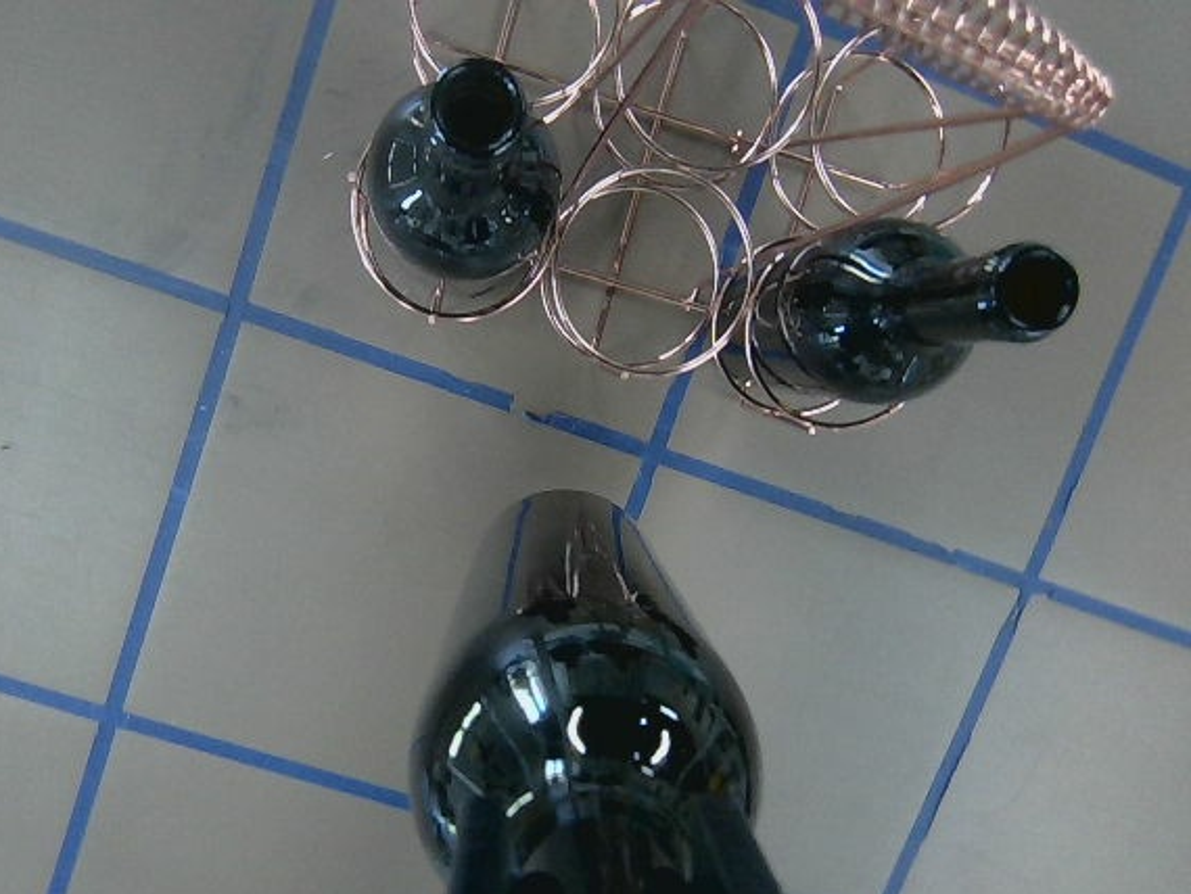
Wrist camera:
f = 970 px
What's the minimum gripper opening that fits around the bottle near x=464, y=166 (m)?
0.070 metres
